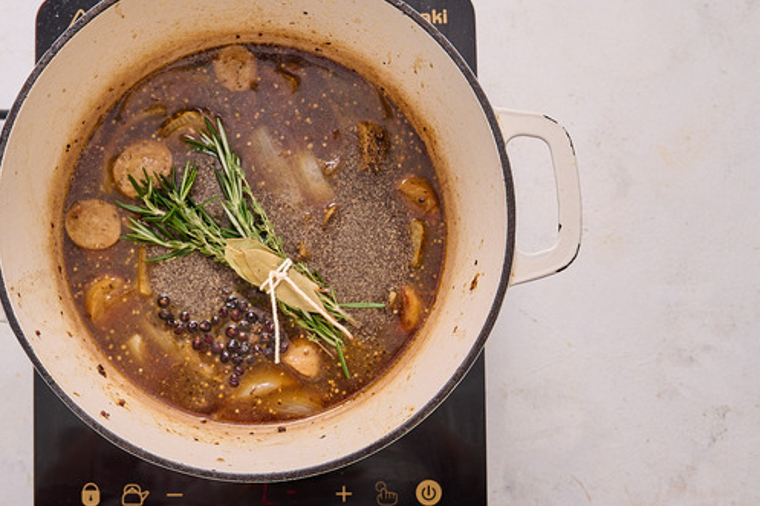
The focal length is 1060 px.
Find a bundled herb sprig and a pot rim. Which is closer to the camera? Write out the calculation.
Bundled herb sprig: pixel (231, 237), depth ≈ 56.9 cm
Pot rim: pixel (451, 378), depth ≈ 50.0 cm
Comparison: 50.0 < 56.9
Closer to the camera: pot rim
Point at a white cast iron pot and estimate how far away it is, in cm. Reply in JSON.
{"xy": [165, 40], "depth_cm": 58.7}
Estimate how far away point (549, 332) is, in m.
0.63
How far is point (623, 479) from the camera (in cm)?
63.7
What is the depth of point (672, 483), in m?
0.64
